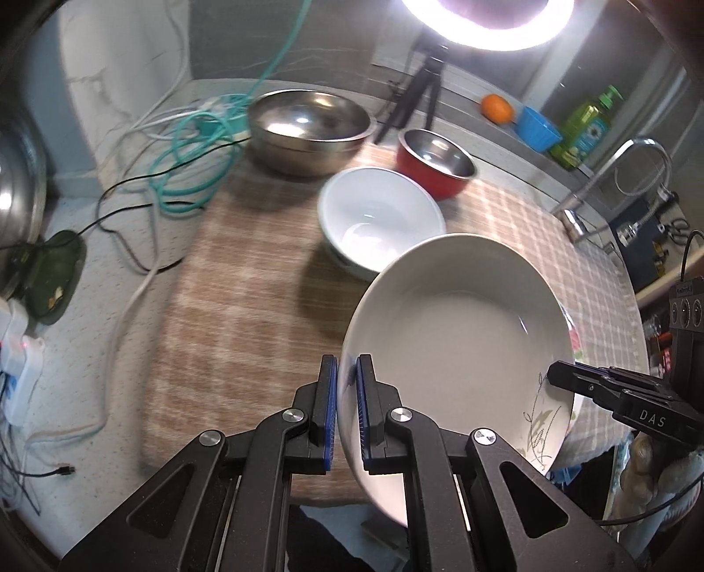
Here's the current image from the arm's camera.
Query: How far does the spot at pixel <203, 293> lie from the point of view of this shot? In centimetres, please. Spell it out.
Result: twenty-two centimetres
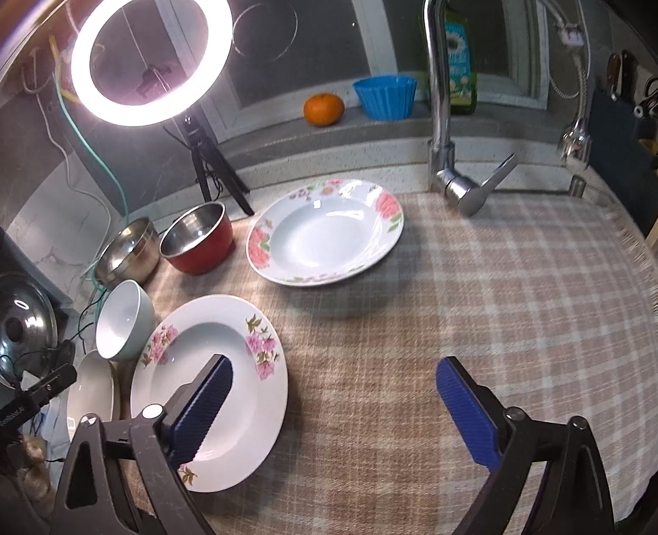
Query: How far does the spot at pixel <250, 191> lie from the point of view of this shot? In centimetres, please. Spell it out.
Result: fifty-one centimetres
